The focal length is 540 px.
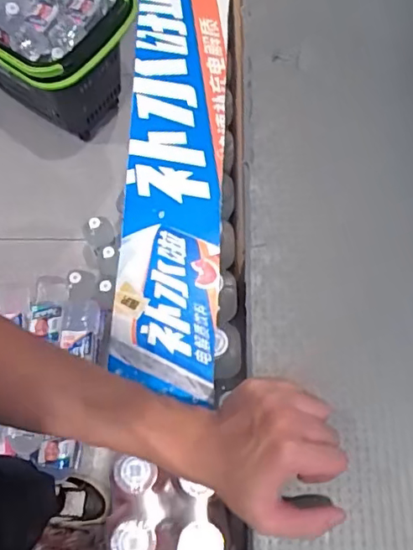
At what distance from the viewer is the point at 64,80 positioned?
130.4cm

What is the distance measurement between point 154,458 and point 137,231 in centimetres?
24.8

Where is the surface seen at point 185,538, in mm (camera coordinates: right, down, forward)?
(-21, 252, 515)

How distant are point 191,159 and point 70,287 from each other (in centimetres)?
82.6

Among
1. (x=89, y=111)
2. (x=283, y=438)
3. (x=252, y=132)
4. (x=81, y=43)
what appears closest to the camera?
(x=283, y=438)

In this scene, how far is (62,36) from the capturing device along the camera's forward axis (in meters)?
1.276

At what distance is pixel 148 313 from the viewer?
0.559 m

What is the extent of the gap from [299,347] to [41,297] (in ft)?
3.134

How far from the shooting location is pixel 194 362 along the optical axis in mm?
546

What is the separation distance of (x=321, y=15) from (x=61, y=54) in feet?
3.048

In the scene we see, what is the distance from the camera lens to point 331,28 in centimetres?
54.6

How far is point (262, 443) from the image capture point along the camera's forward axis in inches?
15.60

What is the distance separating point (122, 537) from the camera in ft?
1.664

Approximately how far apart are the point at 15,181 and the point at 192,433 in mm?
1434

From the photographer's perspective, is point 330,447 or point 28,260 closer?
point 330,447

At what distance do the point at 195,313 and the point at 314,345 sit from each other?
0.461 feet

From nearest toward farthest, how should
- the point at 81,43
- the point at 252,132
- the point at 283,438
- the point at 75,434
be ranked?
the point at 283,438, the point at 75,434, the point at 252,132, the point at 81,43

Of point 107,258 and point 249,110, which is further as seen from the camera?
point 107,258

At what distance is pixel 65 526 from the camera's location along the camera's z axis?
1329mm

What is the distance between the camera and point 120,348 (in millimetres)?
547

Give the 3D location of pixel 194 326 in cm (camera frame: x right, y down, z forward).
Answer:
(-1.3, 5.3, 55.7)

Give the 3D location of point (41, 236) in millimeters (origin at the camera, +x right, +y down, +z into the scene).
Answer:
(-497, -115, 1602)

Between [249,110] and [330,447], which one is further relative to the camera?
[249,110]
